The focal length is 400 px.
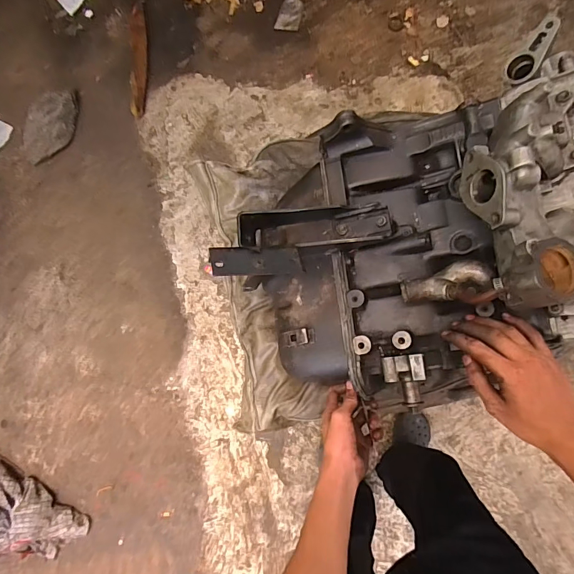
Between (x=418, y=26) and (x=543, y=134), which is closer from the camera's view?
(x=543, y=134)

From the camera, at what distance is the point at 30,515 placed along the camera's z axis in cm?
111.6

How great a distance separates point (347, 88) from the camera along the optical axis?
1346 mm

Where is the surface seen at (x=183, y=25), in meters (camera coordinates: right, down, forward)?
(-0.357, -0.900, 1.401)

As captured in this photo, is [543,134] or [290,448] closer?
[543,134]

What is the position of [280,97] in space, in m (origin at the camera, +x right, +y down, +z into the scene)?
(-0.023, -0.630, 1.350)

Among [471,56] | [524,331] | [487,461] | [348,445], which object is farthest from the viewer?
[471,56]

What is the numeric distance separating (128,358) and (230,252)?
0.922 metres

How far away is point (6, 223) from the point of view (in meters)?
1.350

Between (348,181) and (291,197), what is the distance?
97 millimetres

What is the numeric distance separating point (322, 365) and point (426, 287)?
6.92 inches

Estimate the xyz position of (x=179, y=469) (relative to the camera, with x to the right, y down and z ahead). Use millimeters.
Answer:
(-316, 535, 1175)

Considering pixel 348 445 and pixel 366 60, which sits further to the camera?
pixel 366 60

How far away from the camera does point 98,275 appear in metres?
1.309

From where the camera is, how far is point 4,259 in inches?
52.13

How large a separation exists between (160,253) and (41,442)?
0.672 m

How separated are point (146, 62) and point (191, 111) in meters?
0.243

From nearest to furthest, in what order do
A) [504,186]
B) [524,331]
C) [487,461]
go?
[504,186] < [524,331] < [487,461]

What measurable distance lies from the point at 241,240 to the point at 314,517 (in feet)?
1.086

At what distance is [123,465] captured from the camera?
1181 mm

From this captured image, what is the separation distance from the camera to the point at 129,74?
1.420 m

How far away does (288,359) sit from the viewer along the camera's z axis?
0.594 m

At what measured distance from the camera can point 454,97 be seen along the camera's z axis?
1315mm
